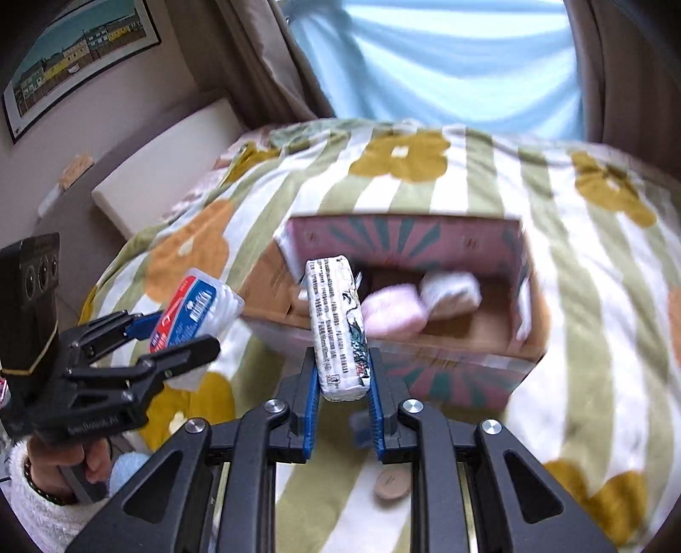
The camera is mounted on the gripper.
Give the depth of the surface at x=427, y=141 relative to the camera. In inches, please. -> about 23.2 inches
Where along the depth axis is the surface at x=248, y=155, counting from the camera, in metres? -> about 0.738 metres
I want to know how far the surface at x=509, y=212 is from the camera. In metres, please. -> about 0.387 metres
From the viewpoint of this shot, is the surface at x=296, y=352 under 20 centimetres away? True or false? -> false
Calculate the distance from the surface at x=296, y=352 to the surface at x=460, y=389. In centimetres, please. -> about 17.9 centimetres
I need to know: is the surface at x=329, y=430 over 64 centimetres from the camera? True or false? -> false
